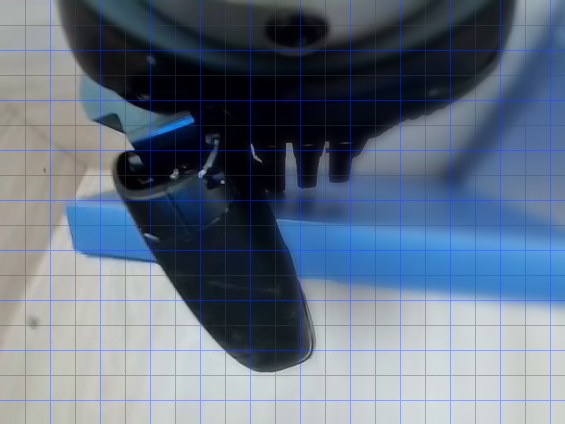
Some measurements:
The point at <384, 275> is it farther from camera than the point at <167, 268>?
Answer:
yep
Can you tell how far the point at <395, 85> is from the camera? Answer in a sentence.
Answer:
The point at <395, 85> sits about 48 mm away.
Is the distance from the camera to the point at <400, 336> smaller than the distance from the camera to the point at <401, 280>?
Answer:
nope
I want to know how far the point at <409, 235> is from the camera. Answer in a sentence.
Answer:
It's roughly 105 mm from the lens.
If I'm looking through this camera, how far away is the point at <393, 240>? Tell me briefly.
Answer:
Approximately 106 mm.
